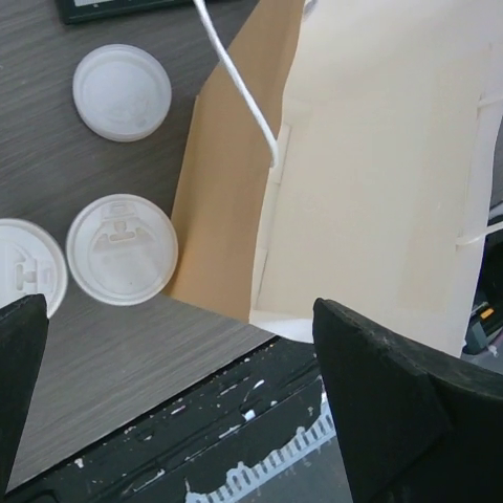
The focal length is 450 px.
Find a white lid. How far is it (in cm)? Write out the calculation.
Location: (119, 81)
Opposite edges: (73, 92), (171, 92)
Apparent size = 171 - 73 = 98 px
True size ~ 9.1 cm
Distance = focal length * true size / apparent size = 450 * 9.1 / 98 = 41.8 cm
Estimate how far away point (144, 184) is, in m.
0.462
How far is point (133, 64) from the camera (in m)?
0.431
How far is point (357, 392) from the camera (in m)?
0.112
